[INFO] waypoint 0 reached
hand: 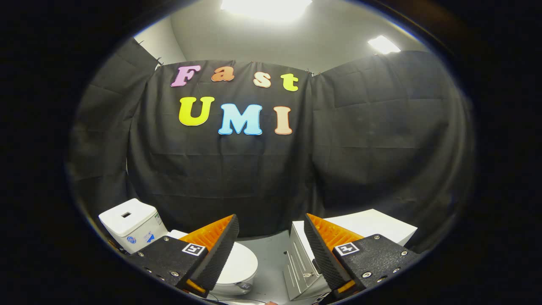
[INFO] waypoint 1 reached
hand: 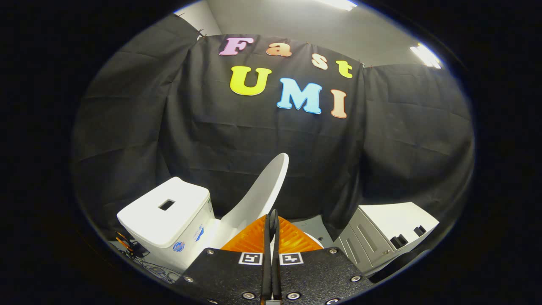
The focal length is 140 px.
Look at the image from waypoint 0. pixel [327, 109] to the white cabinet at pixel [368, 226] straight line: 109.6 centimetres
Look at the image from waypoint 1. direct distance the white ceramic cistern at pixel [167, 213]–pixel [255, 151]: 79.7 centimetres
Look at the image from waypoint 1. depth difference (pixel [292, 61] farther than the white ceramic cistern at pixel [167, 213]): 71.4 centimetres
